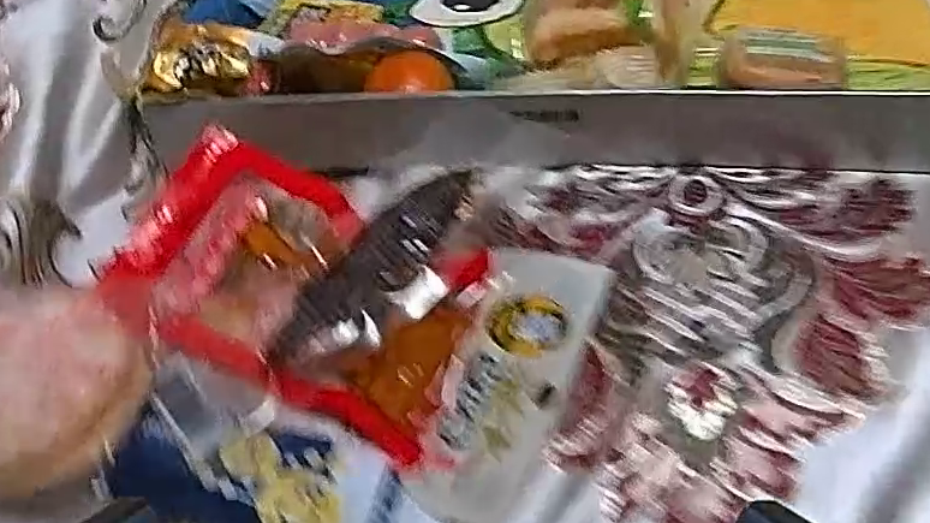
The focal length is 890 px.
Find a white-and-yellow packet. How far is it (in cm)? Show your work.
Position in the image: (508, 384)
Edge pixels: (453, 366), (563, 413)
Apparent size = sqrt((563 - 453)^2 + (413 - 366)^2) = 120 px
True size: about 3.5 cm
Distance from the camera = focal length * true size / apparent size = 890 * 3.5 / 120 = 26.0 cm
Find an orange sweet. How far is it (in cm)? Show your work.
Position in the image: (407, 75)
Edge pixels: (370, 72), (449, 72)
Apparent size = 449 - 370 = 79 px
True size: about 3.0 cm
Distance from the camera = focal length * true size / apparent size = 890 * 3.0 / 79 = 33.8 cm
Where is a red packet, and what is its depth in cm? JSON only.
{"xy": [258, 286], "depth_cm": 27.9}
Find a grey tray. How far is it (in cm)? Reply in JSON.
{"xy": [570, 140], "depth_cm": 30.7}
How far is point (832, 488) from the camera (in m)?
0.23
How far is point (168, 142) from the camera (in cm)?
35.2
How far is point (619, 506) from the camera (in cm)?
23.6
